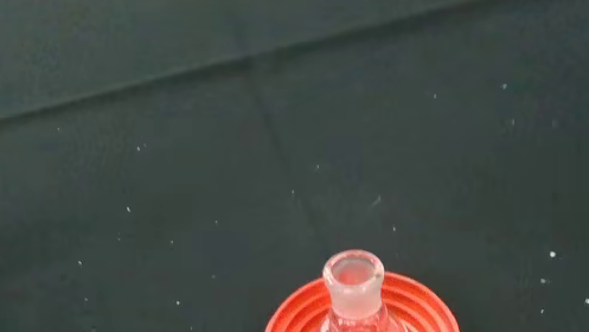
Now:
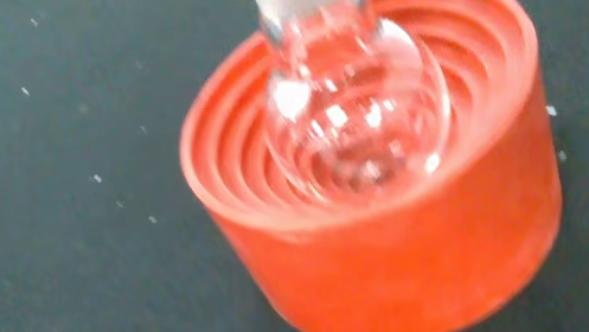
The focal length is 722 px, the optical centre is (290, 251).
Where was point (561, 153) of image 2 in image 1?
out of view
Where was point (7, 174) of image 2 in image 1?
[111, 273]
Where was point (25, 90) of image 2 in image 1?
[128, 206]
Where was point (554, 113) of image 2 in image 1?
out of view
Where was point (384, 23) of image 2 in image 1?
[390, 317]
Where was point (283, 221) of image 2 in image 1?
out of view
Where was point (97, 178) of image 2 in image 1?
[177, 301]
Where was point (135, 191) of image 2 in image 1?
[203, 320]
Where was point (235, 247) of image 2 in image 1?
out of view
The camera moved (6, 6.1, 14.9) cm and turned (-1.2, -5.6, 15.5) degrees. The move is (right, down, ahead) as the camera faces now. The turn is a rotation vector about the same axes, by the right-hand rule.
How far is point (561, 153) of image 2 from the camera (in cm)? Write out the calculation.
Same point in image 1: out of view, so can't triangulate
Estimated depth: about 21.0 cm
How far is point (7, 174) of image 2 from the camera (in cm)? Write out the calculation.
Same point in image 1: (111, 273)
Lens distortion: small
With the camera's turn undone = (111, 273) rotated by (1.2, 5.6, -15.5) degrees = (194, 295)
Disparity in x = 194 - 7 = 187 px
Pixels from centre = 194 - 290 = -96 px
Depth = (focal length * move right - pixels from centre * move ahead) / disparity = (722 * 6 - (-96) * 14.9) / 187 = (4332 - (-1430.4)) / 187 = 5762.4 / 187 = 30.8 cm
